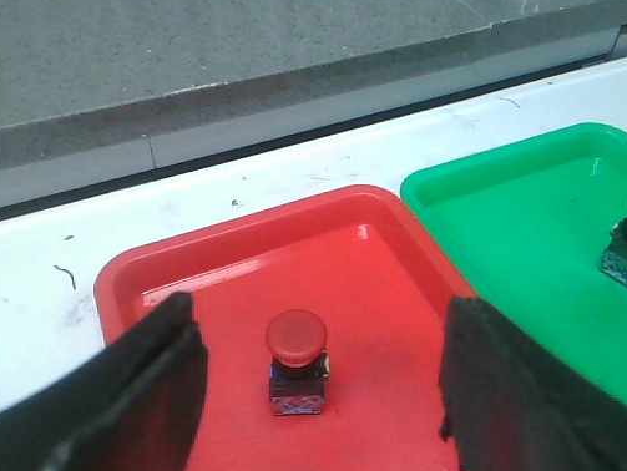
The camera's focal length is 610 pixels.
[INFO] the surface at (x=109, y=76) z-depth (cm): 55.6
[INFO] d_depth(the surface at (x=251, y=130), the surface at (x=216, y=416)) (cm): 18.9
[INFO] the surface at (x=499, y=197) camera range (cm): 58.3
